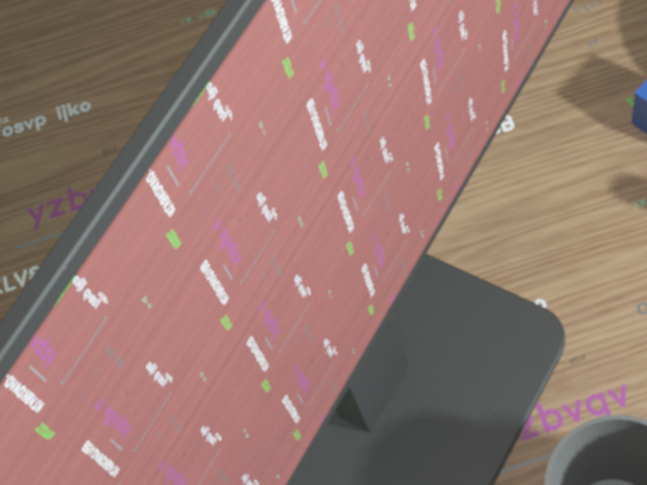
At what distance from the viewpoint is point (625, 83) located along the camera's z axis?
954 mm

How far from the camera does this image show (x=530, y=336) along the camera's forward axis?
2.845 ft

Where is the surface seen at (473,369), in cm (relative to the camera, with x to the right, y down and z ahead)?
(10.4, 8.8, 86.4)

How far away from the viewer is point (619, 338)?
0.866 meters

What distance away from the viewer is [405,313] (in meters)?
0.890

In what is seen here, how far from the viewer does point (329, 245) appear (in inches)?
24.02

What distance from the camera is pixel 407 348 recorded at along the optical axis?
2.883ft

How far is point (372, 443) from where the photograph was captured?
853 millimetres

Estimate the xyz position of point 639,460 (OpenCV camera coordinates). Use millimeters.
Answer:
(201, 139, 784)

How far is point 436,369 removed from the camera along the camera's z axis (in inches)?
34.18

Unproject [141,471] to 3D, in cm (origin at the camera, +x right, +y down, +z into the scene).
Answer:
(-7.5, 9.5, 52.7)

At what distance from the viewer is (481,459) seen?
0.835 metres
